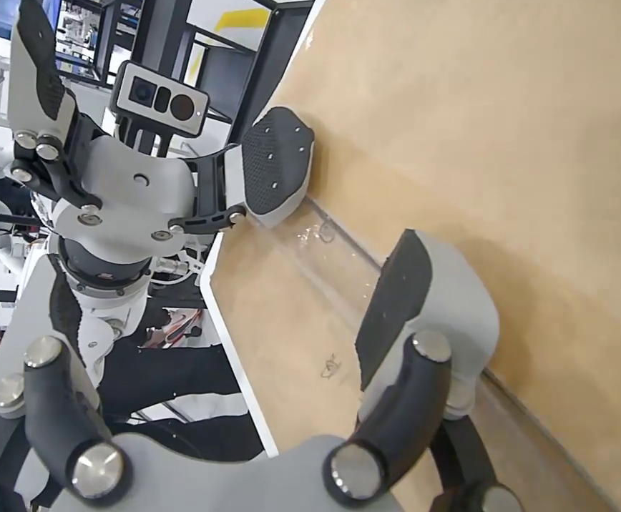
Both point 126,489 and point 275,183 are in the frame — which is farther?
point 275,183

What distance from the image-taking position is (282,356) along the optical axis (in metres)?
0.189

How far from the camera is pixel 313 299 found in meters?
0.176

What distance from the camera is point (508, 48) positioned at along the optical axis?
0.113m

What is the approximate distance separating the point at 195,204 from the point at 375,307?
121mm

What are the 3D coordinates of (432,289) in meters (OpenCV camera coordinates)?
(0.027, 0.009, 0.086)

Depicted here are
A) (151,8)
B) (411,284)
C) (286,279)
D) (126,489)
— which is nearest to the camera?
(126,489)

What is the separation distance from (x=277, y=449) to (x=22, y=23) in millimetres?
214

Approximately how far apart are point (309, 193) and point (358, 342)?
3.71 inches

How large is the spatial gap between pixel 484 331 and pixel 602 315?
3.1 cm

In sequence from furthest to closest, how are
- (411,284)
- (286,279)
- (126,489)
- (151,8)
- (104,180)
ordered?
1. (151,8)
2. (286,279)
3. (104,180)
4. (411,284)
5. (126,489)

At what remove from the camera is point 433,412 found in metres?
0.072

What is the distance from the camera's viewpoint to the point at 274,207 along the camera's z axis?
0.524 ft

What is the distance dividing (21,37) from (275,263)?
0.153 m

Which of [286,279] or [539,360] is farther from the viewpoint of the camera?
[286,279]

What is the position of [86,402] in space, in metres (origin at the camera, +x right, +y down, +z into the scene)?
(-0.047, 0.032, 0.069)

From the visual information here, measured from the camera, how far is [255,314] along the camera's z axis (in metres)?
0.211

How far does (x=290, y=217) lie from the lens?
0.192m

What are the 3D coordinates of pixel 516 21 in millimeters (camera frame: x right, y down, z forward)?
(66, -74, 112)

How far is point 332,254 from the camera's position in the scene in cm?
16.8

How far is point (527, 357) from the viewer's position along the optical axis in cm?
10.4

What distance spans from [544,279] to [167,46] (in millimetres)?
633

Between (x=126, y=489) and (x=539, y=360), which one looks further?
(x=539, y=360)
